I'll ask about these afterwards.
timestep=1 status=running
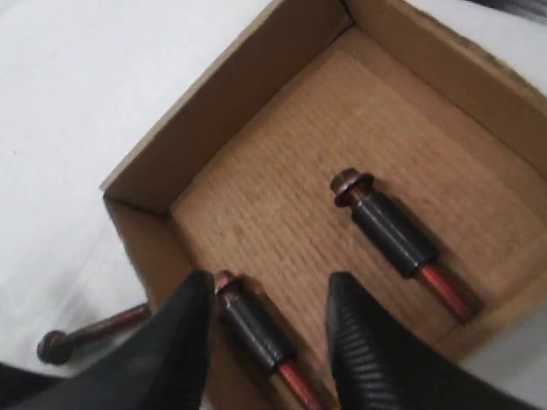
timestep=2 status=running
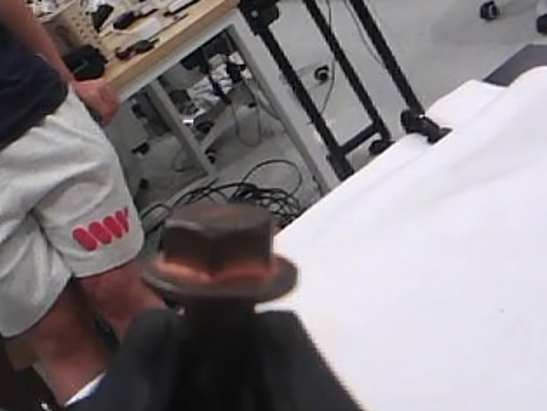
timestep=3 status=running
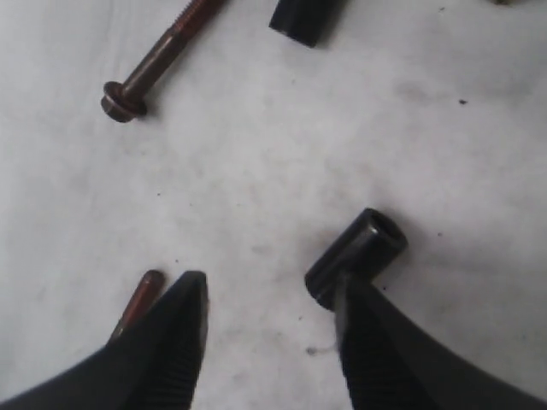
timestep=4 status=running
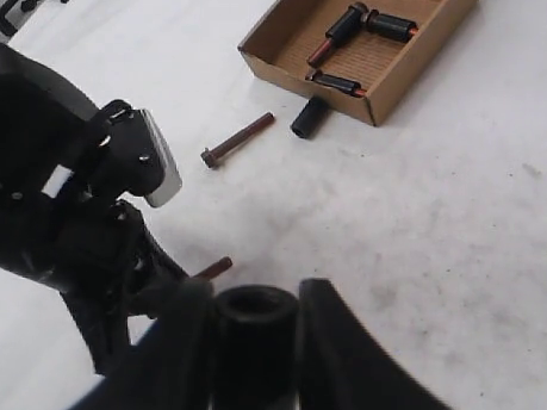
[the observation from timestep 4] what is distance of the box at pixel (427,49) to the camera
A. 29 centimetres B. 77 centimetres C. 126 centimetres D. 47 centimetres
D
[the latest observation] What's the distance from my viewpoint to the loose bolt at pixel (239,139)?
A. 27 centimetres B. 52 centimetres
B
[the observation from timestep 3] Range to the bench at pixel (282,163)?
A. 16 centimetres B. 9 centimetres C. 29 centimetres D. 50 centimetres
A
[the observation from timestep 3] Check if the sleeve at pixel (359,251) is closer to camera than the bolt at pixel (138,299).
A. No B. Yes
B
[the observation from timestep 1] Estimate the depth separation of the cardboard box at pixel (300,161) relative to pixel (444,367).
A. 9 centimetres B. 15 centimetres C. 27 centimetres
B
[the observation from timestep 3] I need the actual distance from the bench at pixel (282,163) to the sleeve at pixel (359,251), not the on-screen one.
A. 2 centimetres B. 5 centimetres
B
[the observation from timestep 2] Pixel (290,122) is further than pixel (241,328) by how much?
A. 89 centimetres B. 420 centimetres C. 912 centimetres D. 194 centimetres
D
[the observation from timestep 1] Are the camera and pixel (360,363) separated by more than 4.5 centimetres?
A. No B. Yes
B
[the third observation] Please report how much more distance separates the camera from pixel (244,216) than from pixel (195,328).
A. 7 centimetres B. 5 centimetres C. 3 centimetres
A
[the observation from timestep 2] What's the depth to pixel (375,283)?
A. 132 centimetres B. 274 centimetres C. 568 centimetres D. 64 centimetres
D
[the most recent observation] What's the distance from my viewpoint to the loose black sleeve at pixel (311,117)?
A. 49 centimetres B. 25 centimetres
A
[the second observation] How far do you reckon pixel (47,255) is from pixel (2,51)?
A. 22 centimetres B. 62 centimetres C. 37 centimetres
C
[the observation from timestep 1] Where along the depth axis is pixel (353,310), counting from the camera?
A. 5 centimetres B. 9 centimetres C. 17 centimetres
B
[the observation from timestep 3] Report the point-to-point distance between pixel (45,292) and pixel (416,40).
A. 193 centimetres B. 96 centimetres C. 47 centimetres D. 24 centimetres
D
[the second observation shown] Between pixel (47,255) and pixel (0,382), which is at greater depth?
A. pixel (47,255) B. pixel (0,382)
B
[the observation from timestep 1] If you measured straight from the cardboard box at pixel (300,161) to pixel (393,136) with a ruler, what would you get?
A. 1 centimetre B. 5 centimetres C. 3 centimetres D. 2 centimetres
B
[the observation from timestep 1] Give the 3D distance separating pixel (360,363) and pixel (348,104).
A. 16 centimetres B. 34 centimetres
A
